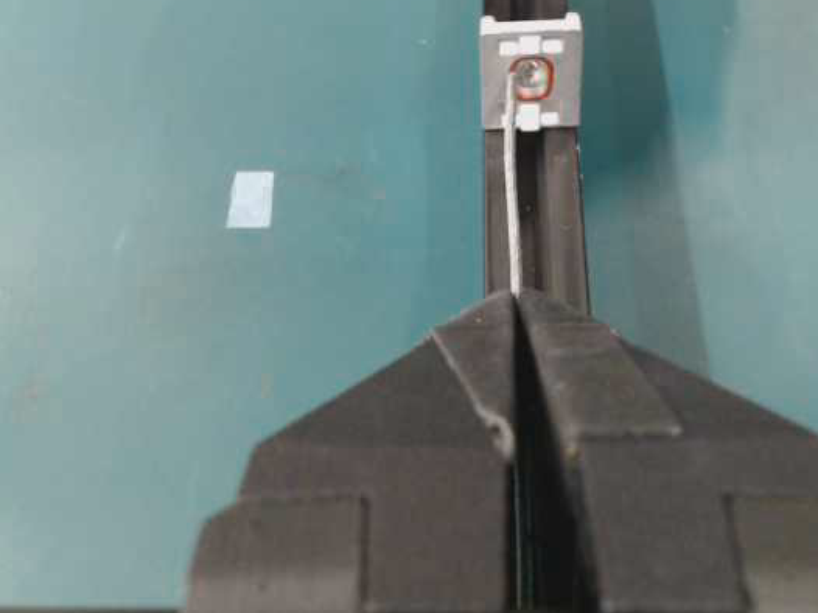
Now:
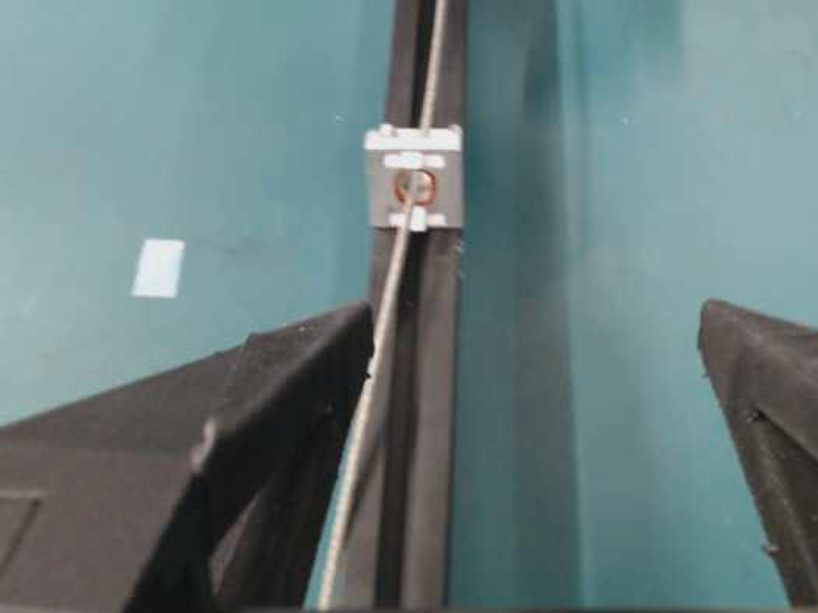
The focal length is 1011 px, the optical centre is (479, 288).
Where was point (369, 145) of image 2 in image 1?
[483, 31]
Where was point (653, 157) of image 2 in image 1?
[762, 62]
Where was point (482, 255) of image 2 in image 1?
[589, 170]
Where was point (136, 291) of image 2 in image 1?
[230, 224]
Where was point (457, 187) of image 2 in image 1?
[576, 77]
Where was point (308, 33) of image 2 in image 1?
out of view
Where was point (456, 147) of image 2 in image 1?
[577, 27]
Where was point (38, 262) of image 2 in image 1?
[126, 201]
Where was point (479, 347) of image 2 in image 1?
[595, 263]
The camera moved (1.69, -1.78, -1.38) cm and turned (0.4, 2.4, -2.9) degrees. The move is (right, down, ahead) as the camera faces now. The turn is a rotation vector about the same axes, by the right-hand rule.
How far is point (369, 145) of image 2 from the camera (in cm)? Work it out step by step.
Match in image 1: (483, 31)
Lens distortion: small
With the camera's turn undone = (483, 31) rotated by (-0.4, -2.4, 2.9) degrees = (453, 38)
Shift in y = 38 − 145 = -107 px
Pixels from centre = 38 − 288 = -250 px
Depth = (focal length × move down − pixels from centre × move ahead) ÷ shift = (1011 × (-1.78) − (-250) × (-1.38)) ÷ (-107) = (-1799.58 − 345) ÷ (-107) = -2144.58 ÷ (-107) = 20.0 cm
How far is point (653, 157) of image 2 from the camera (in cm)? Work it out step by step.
Match in image 1: (762, 62)
Lens distortion: small
With the camera's turn undone = (762, 62) rotated by (-0.4, -2.4, 2.9) degrees = (727, 85)
Shift in x = 727 − 653 = 74 px
Pixels from centre = 727 − 479 = 248 px
Depth = (focal length × move right − pixels from centre × move ahead) ÷ shift = (1011 × 1.69 − 248 × (-1.38)) ÷ 74 = (1708.59 − (-342.24)) ÷ 74 = 2050.83 ÷ 74 = 27.7 cm
